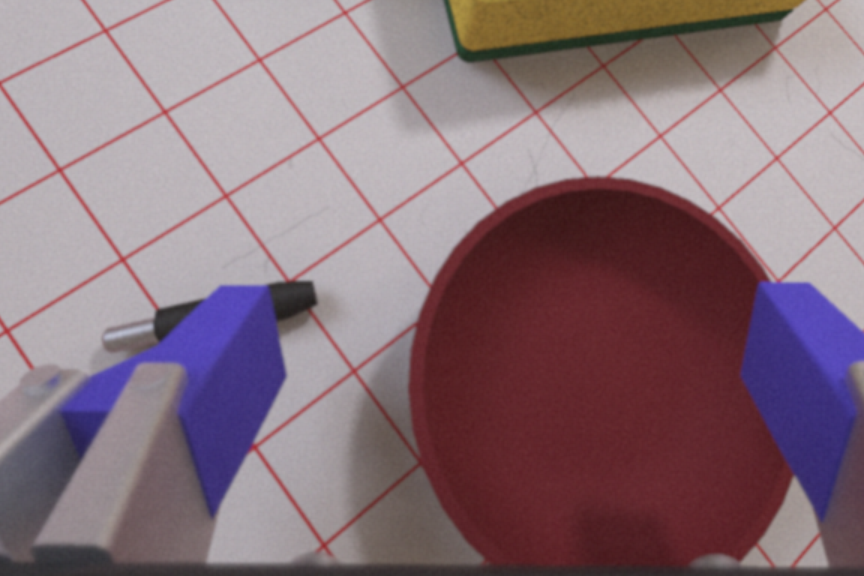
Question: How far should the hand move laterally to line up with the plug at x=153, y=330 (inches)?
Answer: Laterally, the plug at x=153, y=330 lies away from the gripper tips by 3.0 inches to the left.

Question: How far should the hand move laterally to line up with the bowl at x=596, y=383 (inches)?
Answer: Laterally, the bowl at x=596, y=383 lies away from the gripper tips by 0.8 inches to the right.

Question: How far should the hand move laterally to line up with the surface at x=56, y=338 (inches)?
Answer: Laterally, the surface at x=56, y=338 lies away from the gripper tips by 3.9 inches to the left.

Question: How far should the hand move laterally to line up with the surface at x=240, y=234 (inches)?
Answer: Laterally, the surface at x=240, y=234 lies away from the gripper tips by 2.5 inches to the left.

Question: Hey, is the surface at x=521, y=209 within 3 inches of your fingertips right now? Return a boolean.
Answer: True

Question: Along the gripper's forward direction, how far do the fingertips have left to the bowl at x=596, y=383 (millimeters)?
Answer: The approach-axis offset between the TCP and the bowl at x=596, y=383 is 23 millimeters.

